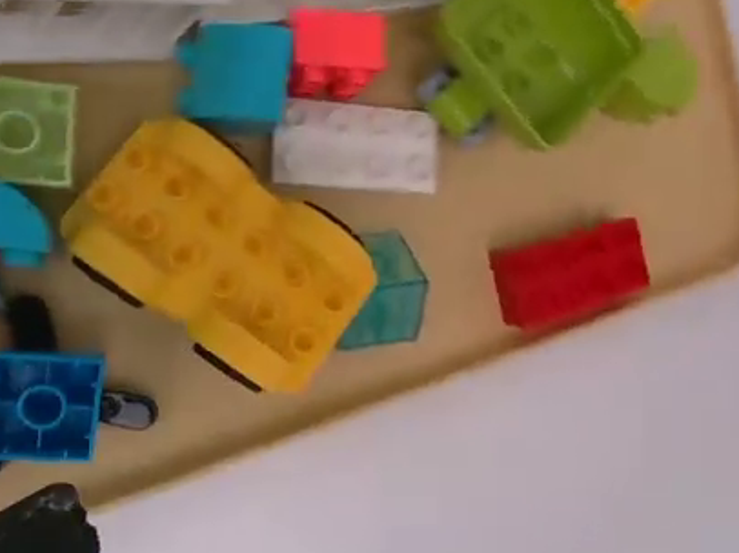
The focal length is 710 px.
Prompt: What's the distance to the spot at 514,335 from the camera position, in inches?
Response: 11.8 in or so.

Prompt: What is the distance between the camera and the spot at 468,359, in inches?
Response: I'd say 11.5 in.

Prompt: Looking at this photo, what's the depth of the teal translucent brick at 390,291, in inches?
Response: About 10.3 in from the camera.

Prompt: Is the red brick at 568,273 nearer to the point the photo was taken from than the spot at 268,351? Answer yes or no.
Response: No.

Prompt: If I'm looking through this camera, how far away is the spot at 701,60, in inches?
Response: Around 13.0 in.

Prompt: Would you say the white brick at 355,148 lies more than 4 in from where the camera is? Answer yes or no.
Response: Yes.

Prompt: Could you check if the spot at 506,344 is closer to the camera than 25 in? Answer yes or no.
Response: Yes.

